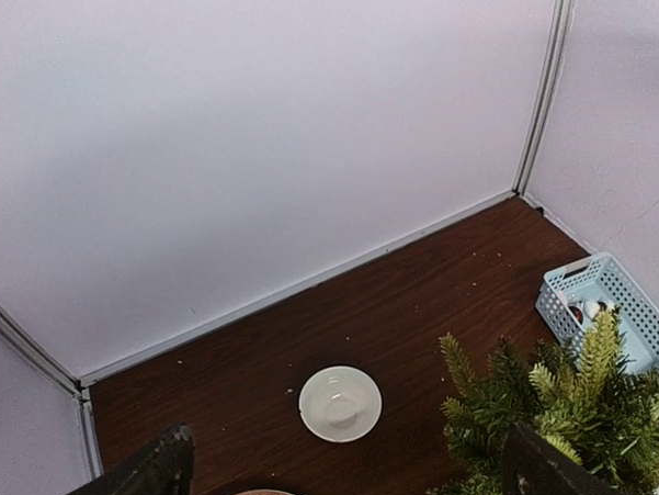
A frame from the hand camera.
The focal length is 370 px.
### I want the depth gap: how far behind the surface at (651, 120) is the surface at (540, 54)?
about 14.6 centimeters

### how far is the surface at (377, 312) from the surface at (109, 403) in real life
about 53.3 centimeters

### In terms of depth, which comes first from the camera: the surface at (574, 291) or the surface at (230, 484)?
the surface at (230, 484)

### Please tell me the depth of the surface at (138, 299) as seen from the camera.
about 57.4 centimeters

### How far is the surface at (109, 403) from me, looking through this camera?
about 55.2 centimeters

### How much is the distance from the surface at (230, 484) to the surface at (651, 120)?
about 101.7 centimeters

